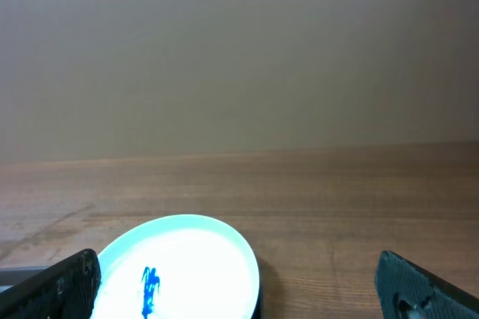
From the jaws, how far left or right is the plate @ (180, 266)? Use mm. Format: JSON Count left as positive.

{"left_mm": 65}

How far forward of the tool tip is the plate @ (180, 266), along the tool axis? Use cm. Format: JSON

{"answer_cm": 17.1}

